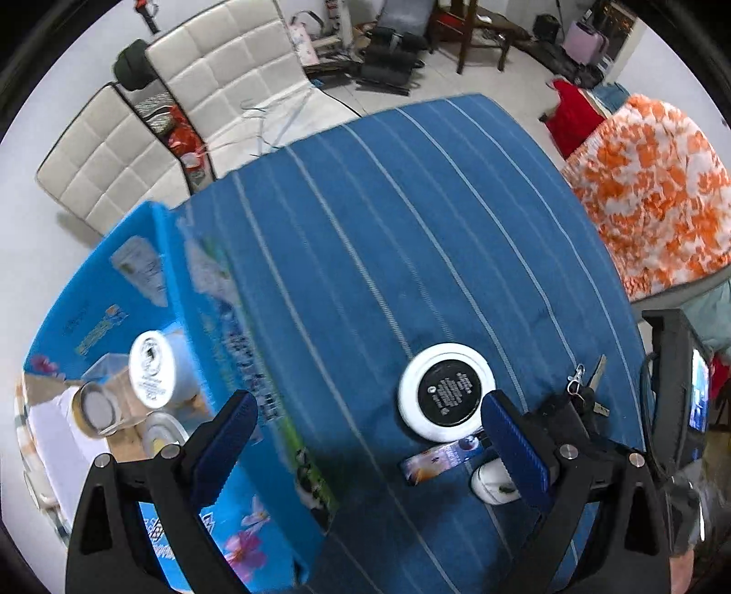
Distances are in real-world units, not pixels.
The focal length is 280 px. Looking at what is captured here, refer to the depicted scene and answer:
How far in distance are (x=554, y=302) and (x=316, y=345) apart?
0.22m

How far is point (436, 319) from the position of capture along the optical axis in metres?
0.22

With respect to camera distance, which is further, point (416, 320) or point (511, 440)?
point (416, 320)

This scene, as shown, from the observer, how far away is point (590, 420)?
177mm

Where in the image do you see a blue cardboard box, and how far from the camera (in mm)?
[173, 278], 123 mm

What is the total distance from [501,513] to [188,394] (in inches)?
11.82

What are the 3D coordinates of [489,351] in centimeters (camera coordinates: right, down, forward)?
(10.0, 3.3, 21.2)

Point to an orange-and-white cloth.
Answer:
(648, 187)

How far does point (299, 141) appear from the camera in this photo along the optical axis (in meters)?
0.26

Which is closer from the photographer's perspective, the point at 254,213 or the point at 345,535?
the point at 345,535

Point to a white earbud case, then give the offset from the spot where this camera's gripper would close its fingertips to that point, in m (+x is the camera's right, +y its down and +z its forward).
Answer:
(491, 479), offset (0.098, 0.098, 0.044)

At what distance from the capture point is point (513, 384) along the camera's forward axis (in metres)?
0.21

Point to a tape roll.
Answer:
(96, 406)

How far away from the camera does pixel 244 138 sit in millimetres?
642

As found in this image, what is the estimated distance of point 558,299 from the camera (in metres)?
0.21

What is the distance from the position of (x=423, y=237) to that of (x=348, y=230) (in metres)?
0.07

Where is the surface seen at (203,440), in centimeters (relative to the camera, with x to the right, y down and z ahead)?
(-5.3, 4.2, 7.2)

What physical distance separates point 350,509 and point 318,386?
0.11 metres

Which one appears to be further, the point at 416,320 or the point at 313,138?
the point at 313,138

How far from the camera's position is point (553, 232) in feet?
0.75

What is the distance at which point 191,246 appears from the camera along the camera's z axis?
0.532ft

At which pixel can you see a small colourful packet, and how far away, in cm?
(441, 461), 19.2 cm

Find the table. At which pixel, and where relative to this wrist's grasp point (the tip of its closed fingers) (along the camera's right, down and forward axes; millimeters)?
(411, 205), offset (41, -130, 109)
